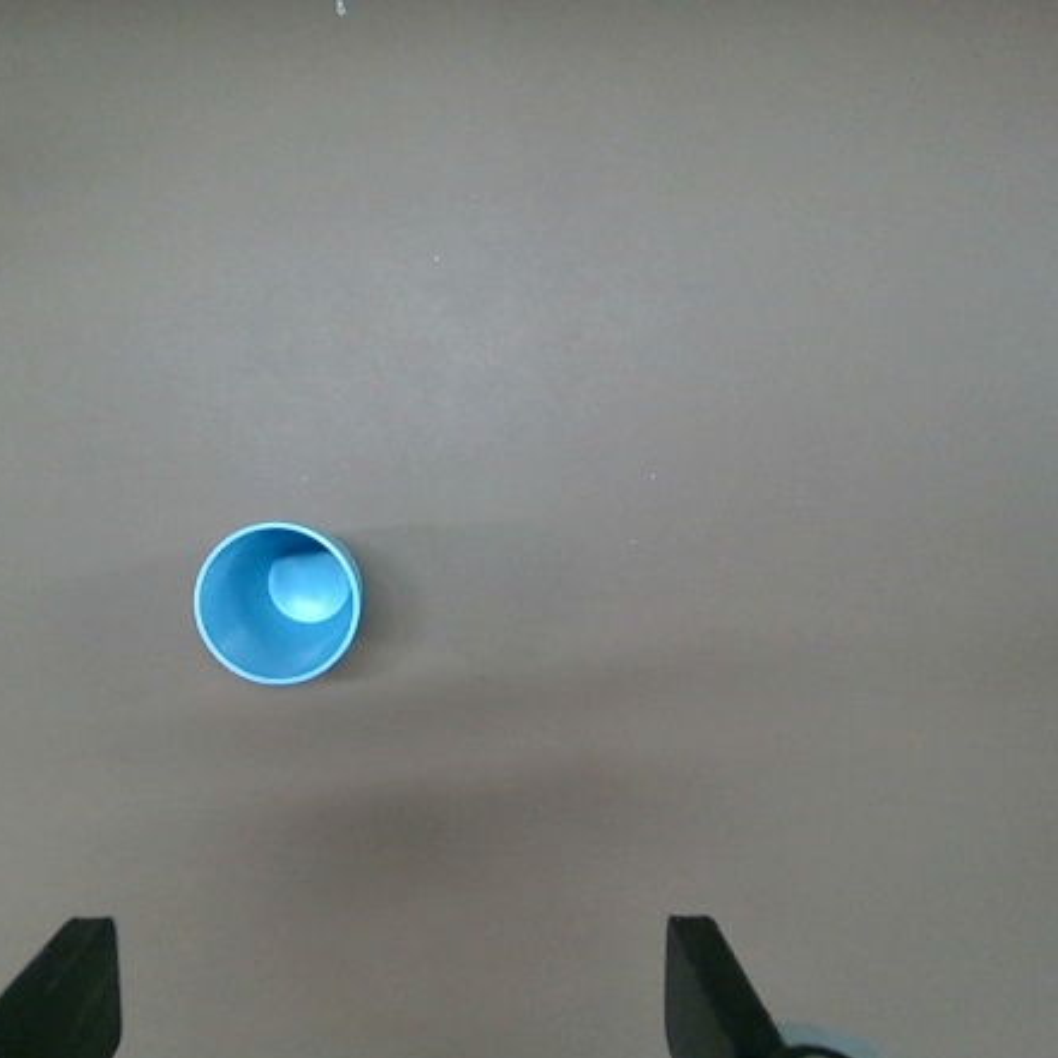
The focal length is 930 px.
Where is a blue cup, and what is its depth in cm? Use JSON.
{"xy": [279, 588], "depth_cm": 55.1}
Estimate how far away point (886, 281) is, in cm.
53.6
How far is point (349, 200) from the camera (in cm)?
52.7
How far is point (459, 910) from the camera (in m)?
0.580
